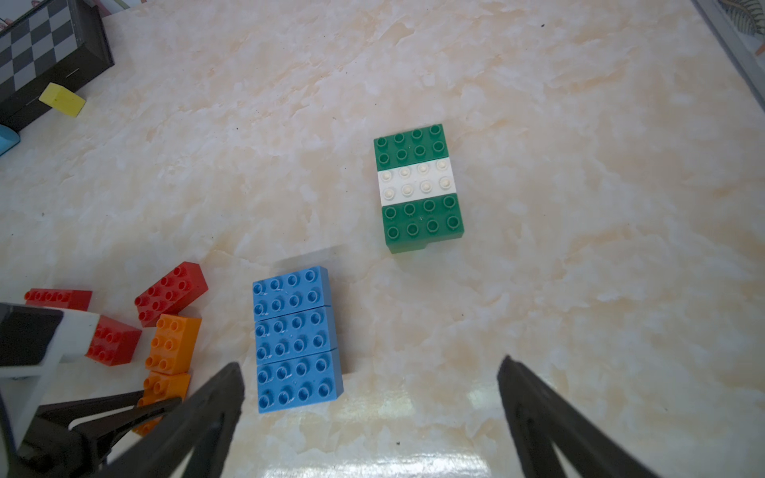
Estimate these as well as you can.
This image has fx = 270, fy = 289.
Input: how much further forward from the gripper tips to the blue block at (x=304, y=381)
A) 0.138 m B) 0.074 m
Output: B
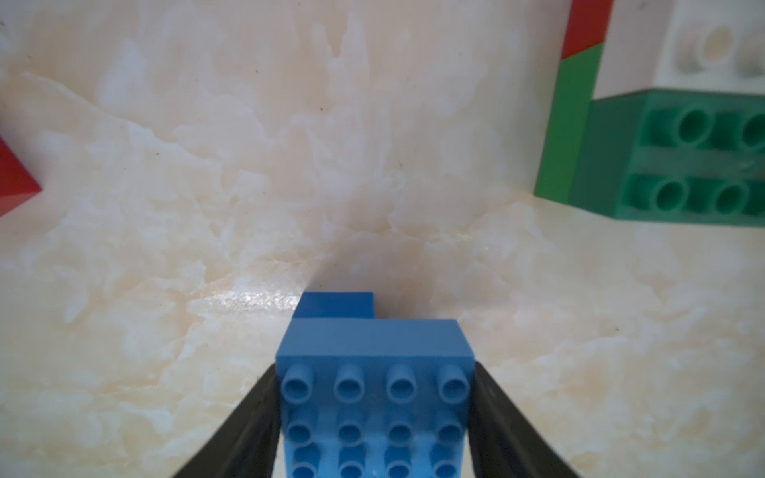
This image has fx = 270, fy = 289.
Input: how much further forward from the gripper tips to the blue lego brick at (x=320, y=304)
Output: 0.022 m.
